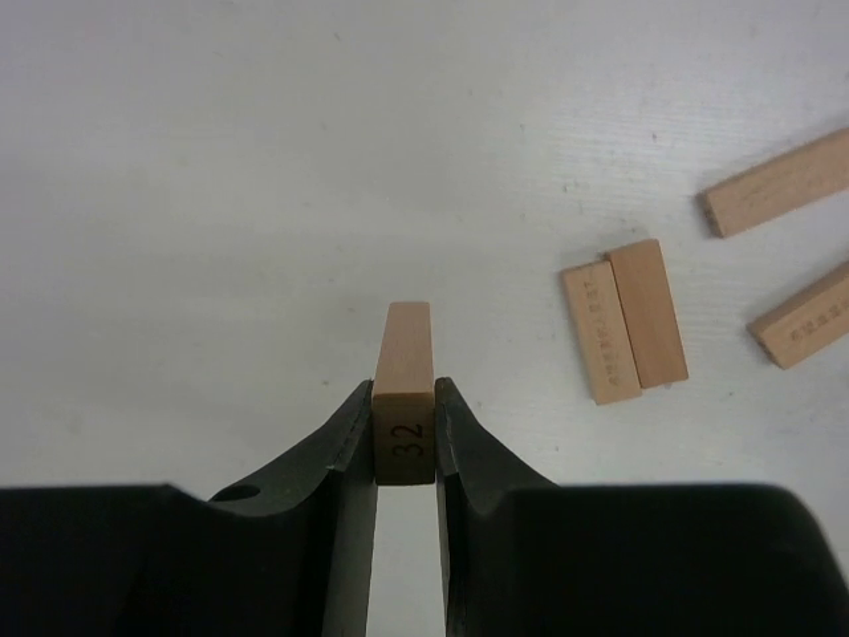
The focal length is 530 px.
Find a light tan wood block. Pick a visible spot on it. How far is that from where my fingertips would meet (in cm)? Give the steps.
Where the fingertips would meet: pixel (408, 390), depth ~ 14.9 cm
Light tan wood block: pixel (638, 262), depth ~ 26.0 cm
Forward = object depth - fingertip depth = 26.0 - 14.9 = 11.1 cm
Right of the fingertips ~ 11.1 cm
Down from the fingertips ~ -4.9 cm
Distance = sqrt(forward**2 + right**2 + down**2) = sqrt(11.1**2 + 11.1**2 + (-4.9)**2) = 16.4 cm
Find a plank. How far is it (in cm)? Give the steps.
Location: (805, 175)
Edge pixels: (772, 159), (793, 209)
Apparent size = sqrt((793 - 772)**2 + (209 - 159)**2) = 54 px
Physical size ~ 2.6 cm
Distance from the camera = focal length * physical size / apparent size = 530 * 2.6 / 54 = 25.5 cm
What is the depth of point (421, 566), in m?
0.332
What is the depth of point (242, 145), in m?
0.290
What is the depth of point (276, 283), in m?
0.305
